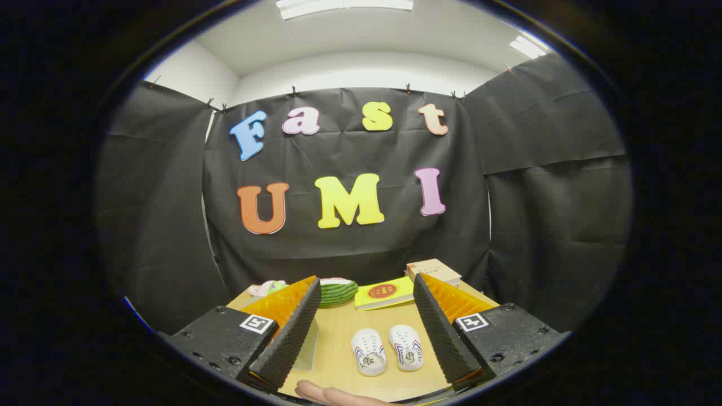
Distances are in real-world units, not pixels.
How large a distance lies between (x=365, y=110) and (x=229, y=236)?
131.9 cm

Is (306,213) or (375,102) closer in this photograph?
(306,213)

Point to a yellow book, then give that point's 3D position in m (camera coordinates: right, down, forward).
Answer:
(384,293), at (0.081, 0.422, 0.739)

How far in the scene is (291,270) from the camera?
0.965m

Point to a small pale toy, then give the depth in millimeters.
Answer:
[266, 288], 689 millimeters

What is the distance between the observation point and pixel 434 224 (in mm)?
1089

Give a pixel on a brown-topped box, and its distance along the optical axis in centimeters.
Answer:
(433, 271), 78.5 centimeters

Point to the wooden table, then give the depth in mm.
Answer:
(338, 338), 489 mm

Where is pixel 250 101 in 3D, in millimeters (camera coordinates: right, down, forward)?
(-941, -1006, 1013)

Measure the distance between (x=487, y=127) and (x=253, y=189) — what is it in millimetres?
1673

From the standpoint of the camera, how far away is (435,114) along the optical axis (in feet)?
3.761

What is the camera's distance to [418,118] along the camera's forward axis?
1152mm

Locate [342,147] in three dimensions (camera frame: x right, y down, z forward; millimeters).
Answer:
(-149, -449, 1087)

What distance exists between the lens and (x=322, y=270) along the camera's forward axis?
0.989m

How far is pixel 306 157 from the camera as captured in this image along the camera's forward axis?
1053 mm

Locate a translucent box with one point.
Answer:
[308,345]

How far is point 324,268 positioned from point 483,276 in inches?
44.80

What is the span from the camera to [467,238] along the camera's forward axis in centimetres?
110.1

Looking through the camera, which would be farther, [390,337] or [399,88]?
[399,88]

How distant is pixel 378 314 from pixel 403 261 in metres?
0.470

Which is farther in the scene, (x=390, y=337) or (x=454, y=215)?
(x=454, y=215)

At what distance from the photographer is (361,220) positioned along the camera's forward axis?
3.449 feet

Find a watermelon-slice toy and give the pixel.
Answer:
(337, 291)
